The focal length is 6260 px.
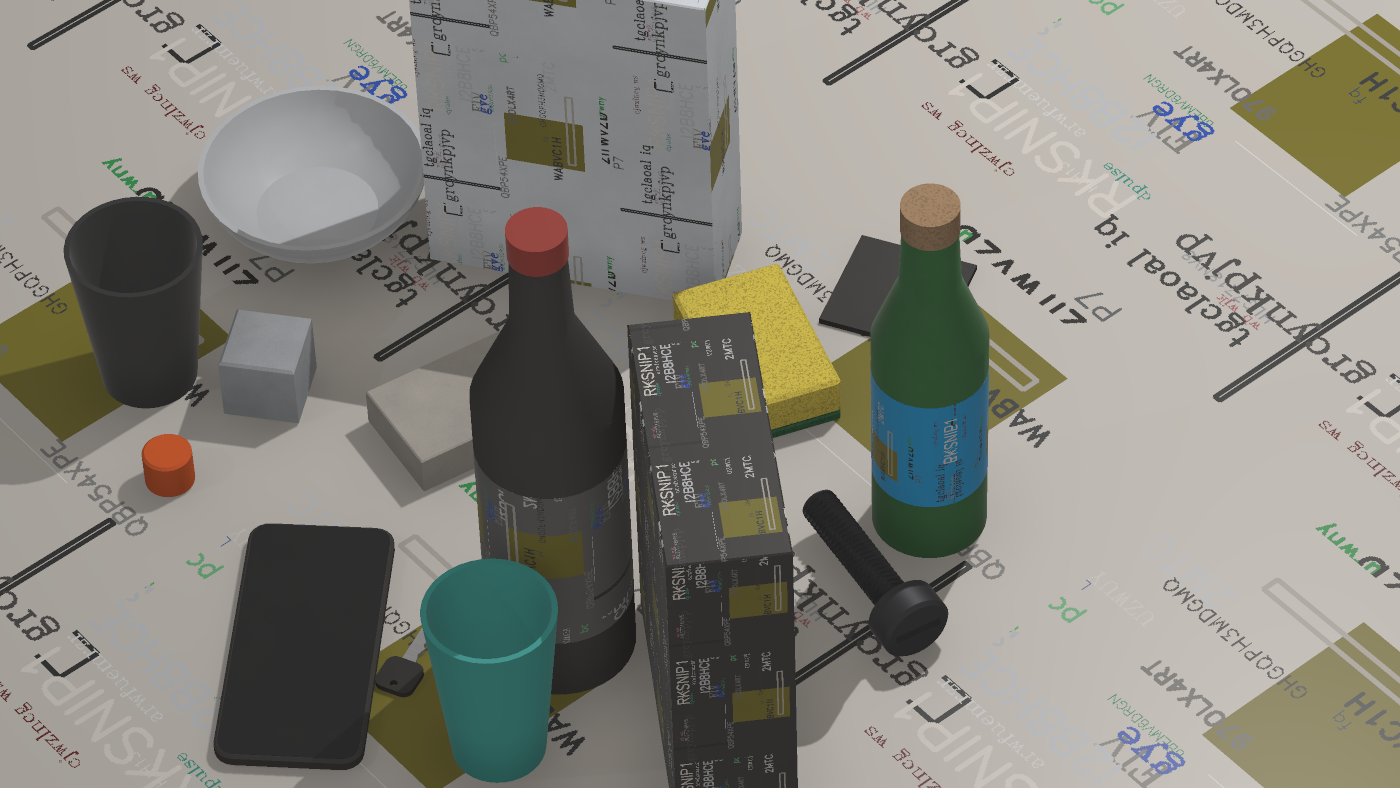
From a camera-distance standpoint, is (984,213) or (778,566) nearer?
(778,566)

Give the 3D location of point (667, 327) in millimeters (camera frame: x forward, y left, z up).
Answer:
(3060, 16, 33)

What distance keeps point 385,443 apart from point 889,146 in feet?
1.129

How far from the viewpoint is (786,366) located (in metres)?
3.287

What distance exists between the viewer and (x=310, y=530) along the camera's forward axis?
324.7cm

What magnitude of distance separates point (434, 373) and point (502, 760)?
263mm

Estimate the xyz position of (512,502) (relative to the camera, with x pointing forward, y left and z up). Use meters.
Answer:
(3.077, 0.092, -0.053)

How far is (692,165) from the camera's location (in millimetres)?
3280

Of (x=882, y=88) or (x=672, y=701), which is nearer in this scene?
(x=672, y=701)

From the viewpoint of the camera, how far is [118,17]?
11.552 feet

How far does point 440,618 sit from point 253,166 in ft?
1.350

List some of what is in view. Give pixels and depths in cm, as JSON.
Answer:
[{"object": "key", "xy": [403, 670], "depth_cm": 318.8}, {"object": "bowl", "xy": [312, 173], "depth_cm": 342.8}]

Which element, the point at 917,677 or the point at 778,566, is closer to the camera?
the point at 778,566

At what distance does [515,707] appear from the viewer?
121.71 inches

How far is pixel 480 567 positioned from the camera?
3.102m

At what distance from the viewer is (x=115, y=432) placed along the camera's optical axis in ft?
10.853

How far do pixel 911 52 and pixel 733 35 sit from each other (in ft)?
0.762

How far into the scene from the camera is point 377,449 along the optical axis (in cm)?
329.5
